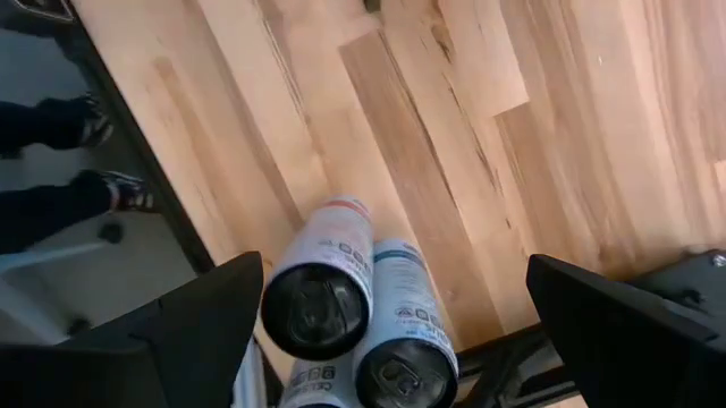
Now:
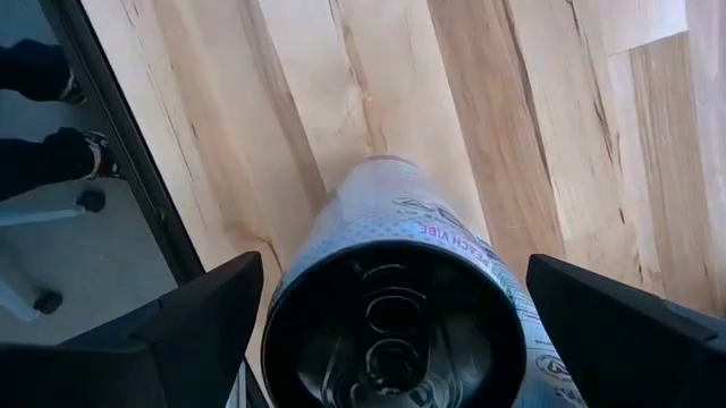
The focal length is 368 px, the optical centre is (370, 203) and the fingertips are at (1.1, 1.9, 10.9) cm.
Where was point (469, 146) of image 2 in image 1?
[397, 187]
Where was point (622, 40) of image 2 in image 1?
[489, 111]
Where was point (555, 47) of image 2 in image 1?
[446, 120]
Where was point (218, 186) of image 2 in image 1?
[231, 227]
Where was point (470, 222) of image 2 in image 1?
[404, 237]
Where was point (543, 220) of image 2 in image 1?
[455, 231]
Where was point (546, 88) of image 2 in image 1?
[444, 147]
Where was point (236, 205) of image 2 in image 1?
[245, 240]
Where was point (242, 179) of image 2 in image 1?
[248, 223]
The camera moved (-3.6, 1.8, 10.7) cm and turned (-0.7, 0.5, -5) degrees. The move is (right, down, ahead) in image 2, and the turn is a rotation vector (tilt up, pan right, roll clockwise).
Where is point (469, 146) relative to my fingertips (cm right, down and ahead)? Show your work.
Same point in image 1: (397, 187)
Lens distortion: small
Without the rotation = (397, 187) rotated by (0.7, -0.5, 5) degrees = (395, 185)
Parallax in x = 395 − 469 = -74 px
Pixels from centre = 395 − 370 = 25 px
Depth = (focal length × move right − pixels from centre × move ahead) ÷ parallax = (368 × (-3.6) − 25 × 10.7) ÷ (-74) = (-1324.8 − 267.5) ÷ (-74) = -1592.3 ÷ (-74) = 21.5 cm
Right of the camera = (x − centre x) × depth ÷ focal length = (469 − 370) × 21.5 ÷ 368 = 5.8 cm
Down from the camera = (y − centre y) × depth ÷ focal length = (146 − 203) × 21.5 ÷ 368 = -3.3 cm
From the fingertips = (right, down, depth) − fingertips = (5.8, -3.3, 21.5) − (1.1, 1.9, 10.9) = (4.7, -5.2, 10.6) cm
Would closing now pinch that exact spot? no
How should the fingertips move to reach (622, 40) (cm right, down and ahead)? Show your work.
Same point in image 1: (489, 111)
Lens distortion: small
Without the rotation = (489, 111) rotated by (0.7, -0.5, 5) degrees = (494, 117)
Parallax in x = 494 − 622 = -128 px
Pixels from centre = 494 − 370 = 124 px
Depth = (focal length × move right − pixels from centre × move ahead) ÷ parallax = (368 × (-3.6) − 124 × 10.7) ÷ (-128) = (-1324.8 − 1326.8) ÷ (-128) = -2651.6 ÷ (-128) = 20.7 cm
Right of the camera ≈ 14.4 cm
Down from the camera ≈ -9.3 cm
From the fingertips = (right, down, depth) − fingertips = (14.4, -9.3, 20.7) − (1.1, 1.9, 10.9) = (13.3, -11.2, 9.8) cm
Would closing now pinch that exact spot? no
